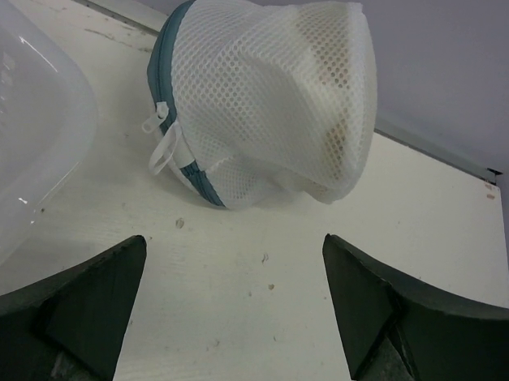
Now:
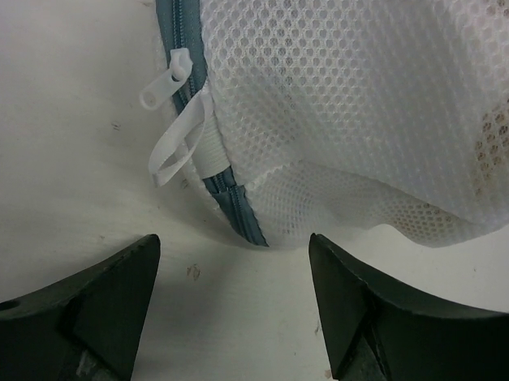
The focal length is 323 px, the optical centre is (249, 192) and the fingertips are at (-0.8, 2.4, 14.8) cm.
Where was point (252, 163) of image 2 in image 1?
[207, 158]
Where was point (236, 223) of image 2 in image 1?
[202, 193]
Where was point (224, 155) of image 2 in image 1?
[190, 155]
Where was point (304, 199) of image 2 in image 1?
[248, 176]
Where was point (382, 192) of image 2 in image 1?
[287, 172]
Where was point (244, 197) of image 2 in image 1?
[205, 177]
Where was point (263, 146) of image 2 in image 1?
[213, 148]
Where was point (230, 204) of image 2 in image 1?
[197, 182]
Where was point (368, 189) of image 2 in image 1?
[280, 170]
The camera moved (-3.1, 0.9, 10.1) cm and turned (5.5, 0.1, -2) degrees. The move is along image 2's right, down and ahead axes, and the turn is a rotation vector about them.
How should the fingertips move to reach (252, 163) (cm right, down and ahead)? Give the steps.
Same point in image 1: (207, 158)
Lens distortion: small
Corrected for the turn = (207, 158) rotated by (-5.5, -0.1, 2) degrees = (207, 188)
Disparity in x = 207 - 252 = -45 px
Pixels from centre = 207 - 249 = -42 px
Depth = (focal length * move right - pixels from centre * move ahead) / disparity = (323 * (-3.1) - (-42) * 10.1) / (-45) = (-1001.3 - (-424.2)) / (-45) = -577.1 / (-45) = 12.8 cm
Right of the camera = (x - centre x) * depth / focal length = (252 - 249) * 12.8 / 323 = 0.1 cm
Down from the camera = (y - centre y) * depth / focal length = (163 - 192) * 12.8 / 323 = -1.1 cm
Offset = (right, down, depth) - fingertips = (0.1, -1.1, 12.8) - (-0.8, 2.4, 14.8) = (0.9, -3.5, -2.0) cm
Between the fingers? no
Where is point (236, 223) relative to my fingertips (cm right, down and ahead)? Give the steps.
Same point in image 1: (202, 193)
Lens distortion: small
Corrected for the turn = (202, 193) rotated by (-5.5, -0.1, 2) degrees = (201, 222)
Disparity in x = 201 - 236 = -35 px
Pixels from centre = 201 - 249 = -48 px
Depth = (focal length * move right - pixels from centre * move ahead) / disparity = (323 * (-3.1) - (-48) * 10.1) / (-35) = (-1001.3 - (-484.8)) / (-35) = -516.5 / (-35) = 14.8 cm
Right of the camera = (x - centre x) * depth / focal length = (236 - 249) * 14.8 / 323 = -0.6 cm
Down from the camera = (y - centre y) * depth / focal length = (223 - 192) * 14.8 / 323 = 1.4 cm
Offset = (right, down, depth) - fingertips = (-0.6, 1.4, 14.8) - (-0.8, 2.4, 14.8) = (0.2, -1.0, 0.0) cm
Between the fingers? maybe
